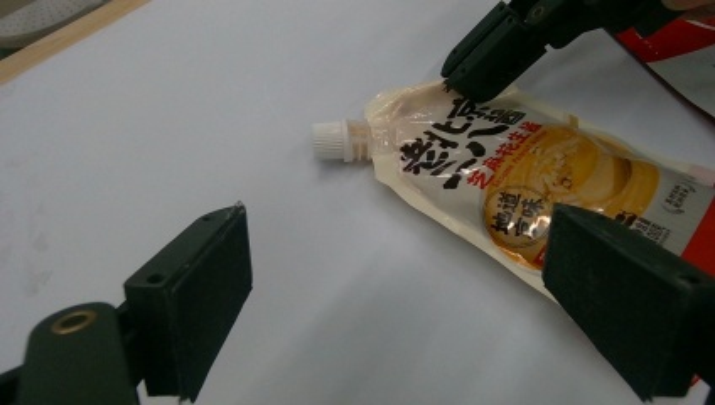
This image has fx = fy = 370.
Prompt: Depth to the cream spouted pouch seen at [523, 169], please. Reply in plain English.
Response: The depth is 145 millimeters.

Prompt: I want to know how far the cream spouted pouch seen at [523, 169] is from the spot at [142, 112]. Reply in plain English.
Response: Roughly 217 millimeters.

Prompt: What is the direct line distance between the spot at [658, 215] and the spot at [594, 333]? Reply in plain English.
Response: 72 millimeters

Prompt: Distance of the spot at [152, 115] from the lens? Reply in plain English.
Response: Approximately 220 millimeters.

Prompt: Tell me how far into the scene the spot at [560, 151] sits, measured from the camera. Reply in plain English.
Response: That's 147 millimeters.

